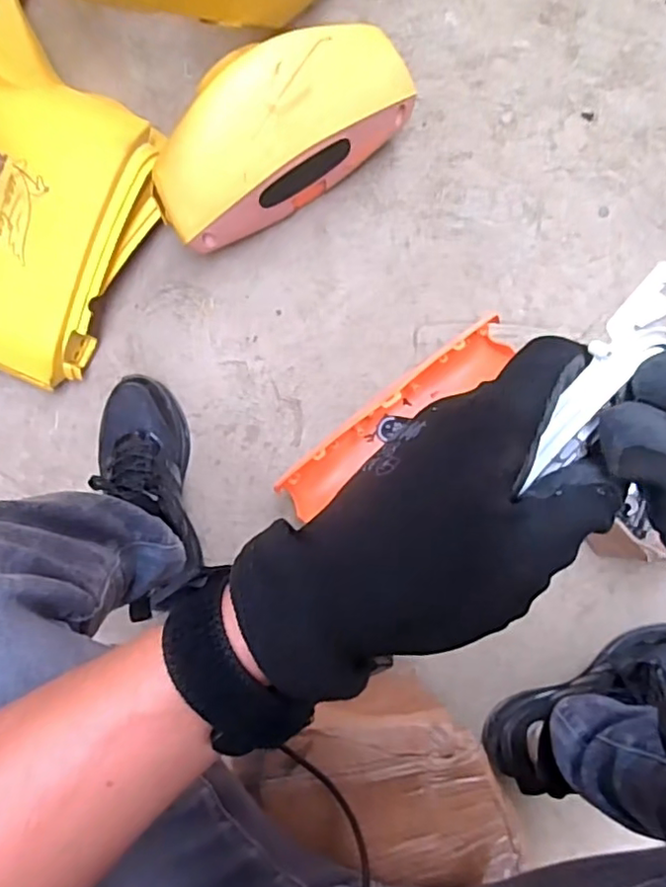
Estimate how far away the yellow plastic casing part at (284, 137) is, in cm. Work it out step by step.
Edges: (159, 202), (394, 46)
Actual span ≈ 31.3 cm
Span in the image = √((394 − 159)² + (202 − 46)²) = 282 px
Focal length ≈ 600 px
Depth = focal length × actual span / span in the image = 600 × 31.3 / 282 = 66.6 cm
